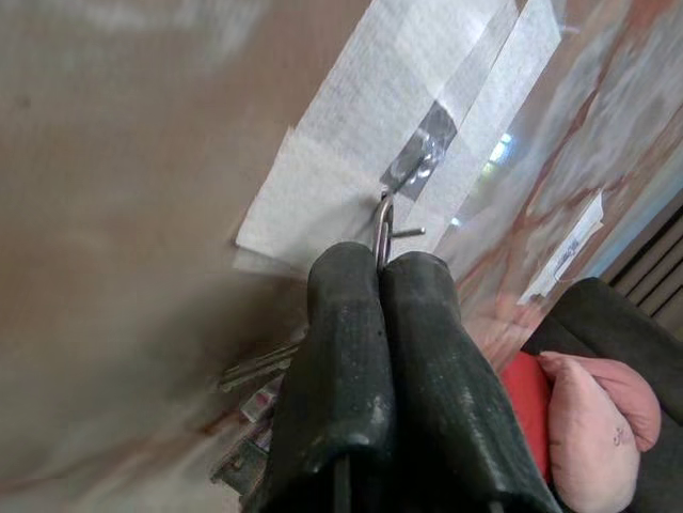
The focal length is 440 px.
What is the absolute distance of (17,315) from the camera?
6.6cm

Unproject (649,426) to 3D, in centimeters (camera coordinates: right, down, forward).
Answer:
(74.8, 42.6, 106.4)

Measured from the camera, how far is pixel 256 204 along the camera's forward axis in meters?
0.09

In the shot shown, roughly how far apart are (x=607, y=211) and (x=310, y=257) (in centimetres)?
36.9

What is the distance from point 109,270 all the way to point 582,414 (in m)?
1.12

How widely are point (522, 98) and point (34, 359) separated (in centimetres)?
13.9

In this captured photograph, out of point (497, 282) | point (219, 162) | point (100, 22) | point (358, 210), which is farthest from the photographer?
point (497, 282)

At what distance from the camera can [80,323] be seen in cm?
7.4

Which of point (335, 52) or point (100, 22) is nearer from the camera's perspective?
point (100, 22)

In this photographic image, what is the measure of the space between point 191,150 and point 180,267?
24 mm

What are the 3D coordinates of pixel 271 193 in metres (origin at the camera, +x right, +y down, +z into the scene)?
(-0.015, -0.012, 0.087)

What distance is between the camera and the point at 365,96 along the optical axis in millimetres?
89

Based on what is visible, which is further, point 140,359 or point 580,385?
point 580,385

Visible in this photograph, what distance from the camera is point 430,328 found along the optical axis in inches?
2.75

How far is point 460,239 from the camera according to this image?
0.17m

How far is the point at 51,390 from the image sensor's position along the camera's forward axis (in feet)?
0.26

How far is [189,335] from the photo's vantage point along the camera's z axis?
93 millimetres
